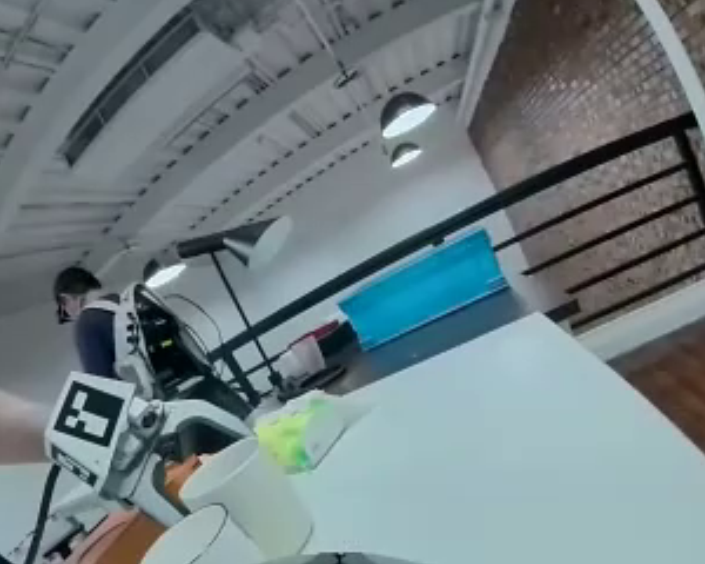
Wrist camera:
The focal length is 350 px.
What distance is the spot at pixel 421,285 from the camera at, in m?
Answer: Seen from the camera, the spot at pixel 421,285 lies at a depth of 0.86 m.
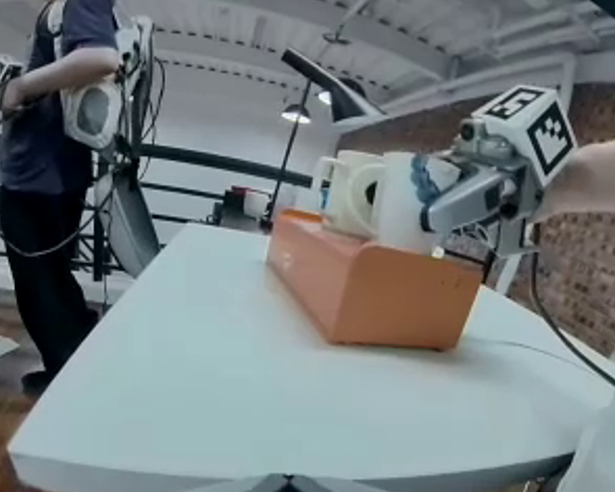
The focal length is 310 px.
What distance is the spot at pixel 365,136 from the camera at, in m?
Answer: Seen from the camera, the spot at pixel 365,136 lies at a depth of 5.98 m.
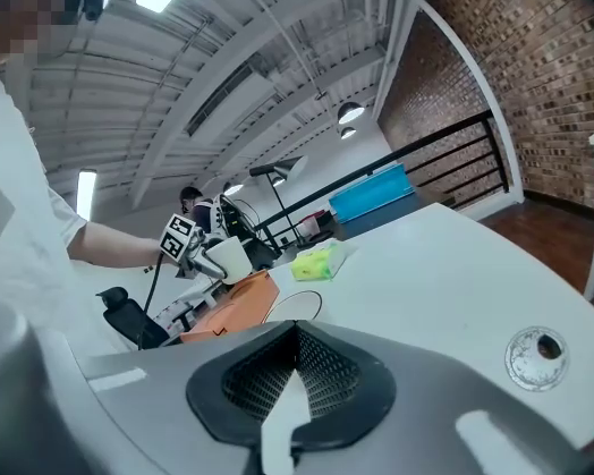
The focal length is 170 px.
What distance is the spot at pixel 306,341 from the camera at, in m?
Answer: Seen from the camera, the spot at pixel 306,341 lies at a depth of 0.09 m.
